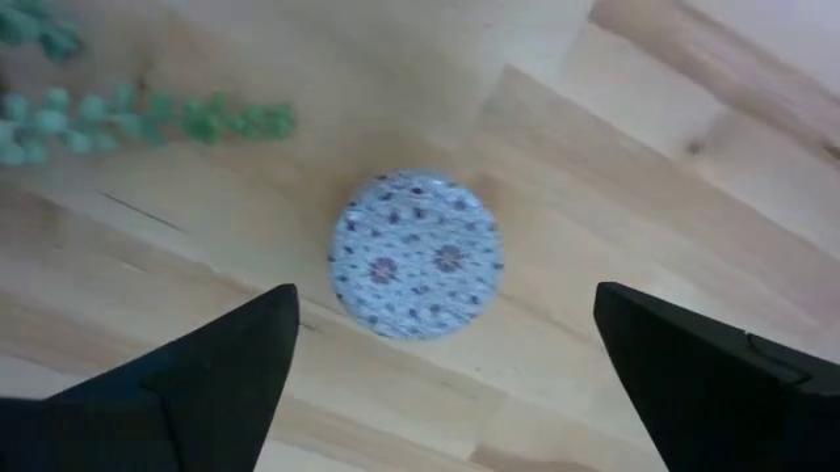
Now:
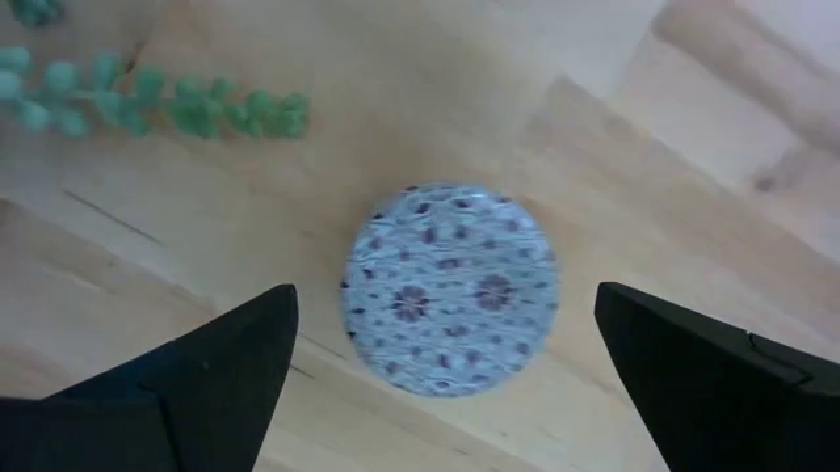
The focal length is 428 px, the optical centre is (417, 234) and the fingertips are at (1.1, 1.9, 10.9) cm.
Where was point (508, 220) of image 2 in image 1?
[456, 202]
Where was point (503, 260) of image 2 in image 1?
[454, 233]
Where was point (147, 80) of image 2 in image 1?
[159, 103]
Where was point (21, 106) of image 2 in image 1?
[67, 137]
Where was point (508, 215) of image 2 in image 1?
[456, 198]
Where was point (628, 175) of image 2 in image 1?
[571, 148]
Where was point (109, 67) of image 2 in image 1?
[127, 93]
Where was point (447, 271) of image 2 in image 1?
[410, 244]
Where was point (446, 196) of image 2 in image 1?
[406, 185]
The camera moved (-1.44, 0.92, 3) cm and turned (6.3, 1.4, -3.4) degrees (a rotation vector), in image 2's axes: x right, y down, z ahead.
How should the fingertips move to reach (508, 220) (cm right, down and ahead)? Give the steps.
Match in image 1: (456, 202)
Lens distortion: small
With the camera's turn undone = (456, 202) rotated by (-6.3, -1.4, 3.4) degrees = (446, 251)
Shift in x = 446 - 508 = -62 px
Pixels from centre = 446 - 417 = 29 px
Depth = (focal length * move right - pixels from centre * move ahead) / shift = (428 * (-1.44) - 29 * 3) / (-62) = (-616.32 - 87) / (-62) = -703.32 / (-62) = 11.3 cm
Right of the camera = (x - centre x) * depth / focal length = (508 - 417) * 11.3 / 428 = 2.4 cm
Down from the camera = (y - centre y) * depth / focal length = (220 - 234) * 11.3 / 428 = -0.4 cm
From the fingertips = (right, down, depth) - fingertips = (2.4, -0.4, 11.3) - (1.1, 1.9, 10.9) = (1.3, -2.3, 0.4) cm
Would closing now pinch that exact spot? no
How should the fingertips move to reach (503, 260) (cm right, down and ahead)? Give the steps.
Match in image 1: (454, 233)
Lens distortion: small
With the camera's turn undone = (454, 233) rotated by (-6.3, -1.4, 3.4) degrees = (442, 282)
Shift in x = 442 - 503 = -61 px
Pixels from centre = 442 - 417 = 25 px
Depth = (focal length * move right - pixels from centre * move ahead) / shift = (428 * (-1.44) - 25 * 3) / (-61) = (-616.32 - 75) / (-61) = -691.32 / (-61) = 11.3 cm
Right of the camera = (x - centre x) * depth / focal length = (503 - 417) * 11.3 / 428 = 2.3 cm
Down from the camera = (y - centre y) * depth / focal length = (260 - 234) * 11.3 / 428 = 0.7 cm
From the fingertips = (right, down, depth) - fingertips = (2.3, 0.7, 11.3) - (1.1, 1.9, 10.9) = (1.2, -1.2, 0.4) cm
Would closing now pinch that exact spot? maybe
